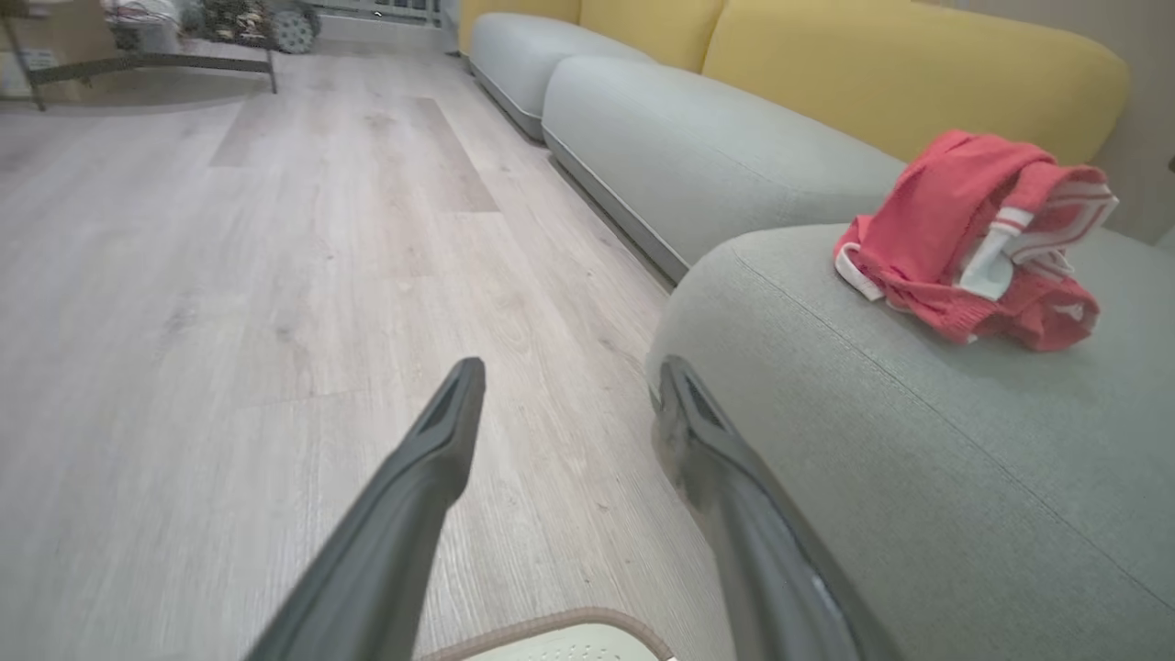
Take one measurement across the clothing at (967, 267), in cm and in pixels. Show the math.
Actual span ≈ 18.1 cm
Edge pixels: (956, 343), (988, 135)
Apparent span = √((988 - 956)² + (343 - 135)²) = 210 px
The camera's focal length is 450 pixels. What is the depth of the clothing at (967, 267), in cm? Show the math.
Distance from the camera = focal length · actual span / apparent span = 450 · 18.1 / 210 = 38.8 cm
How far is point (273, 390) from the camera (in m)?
0.67
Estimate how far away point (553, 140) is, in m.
1.58
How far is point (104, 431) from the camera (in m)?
0.56
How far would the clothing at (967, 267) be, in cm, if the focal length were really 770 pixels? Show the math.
Distance from the camera = focal length · actual span / apparent span = 770 · 18.1 / 210 = 66.4 cm
